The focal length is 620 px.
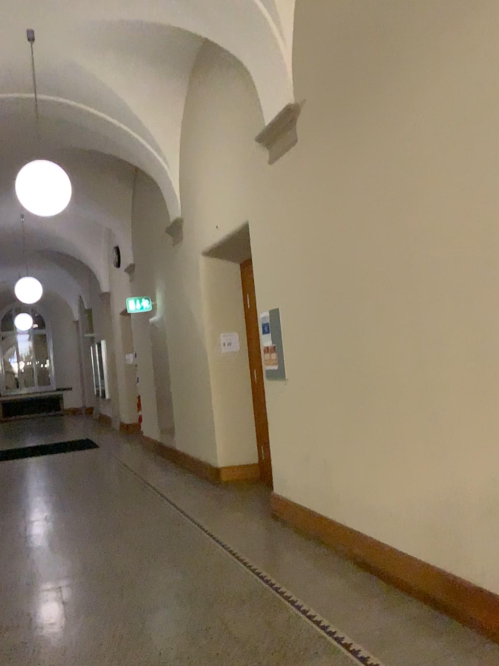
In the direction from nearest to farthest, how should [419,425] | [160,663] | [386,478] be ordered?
[160,663] → [419,425] → [386,478]

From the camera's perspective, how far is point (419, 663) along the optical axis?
2.81 m

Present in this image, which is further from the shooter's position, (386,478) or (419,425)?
(386,478)

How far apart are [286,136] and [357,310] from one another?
1.59 metres

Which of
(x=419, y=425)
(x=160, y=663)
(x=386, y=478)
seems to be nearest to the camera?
(x=160, y=663)

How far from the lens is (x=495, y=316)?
287 centimetres

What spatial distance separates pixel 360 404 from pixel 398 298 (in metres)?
0.83

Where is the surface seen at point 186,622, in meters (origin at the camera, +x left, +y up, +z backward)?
(0.35, -1.63, -3.50)

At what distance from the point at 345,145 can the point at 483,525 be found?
7.83 feet

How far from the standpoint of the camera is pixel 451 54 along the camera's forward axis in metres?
3.01

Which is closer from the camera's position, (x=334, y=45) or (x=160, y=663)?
(x=160, y=663)

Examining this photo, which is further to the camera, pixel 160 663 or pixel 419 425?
pixel 419 425

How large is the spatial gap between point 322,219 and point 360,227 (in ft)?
1.67

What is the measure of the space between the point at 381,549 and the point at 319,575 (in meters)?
0.46

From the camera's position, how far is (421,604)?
342 centimetres

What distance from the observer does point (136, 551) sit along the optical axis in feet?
15.9

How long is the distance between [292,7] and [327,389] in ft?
9.11

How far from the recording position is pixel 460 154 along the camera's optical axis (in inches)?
118

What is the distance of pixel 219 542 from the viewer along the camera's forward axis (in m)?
4.89

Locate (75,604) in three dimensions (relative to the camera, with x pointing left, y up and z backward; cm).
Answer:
(109, -170, -389)

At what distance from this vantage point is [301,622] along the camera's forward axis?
337 cm

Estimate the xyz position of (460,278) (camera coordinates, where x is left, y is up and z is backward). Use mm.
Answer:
(-1039, 270, -3082)

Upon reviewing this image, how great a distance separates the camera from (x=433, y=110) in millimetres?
3155
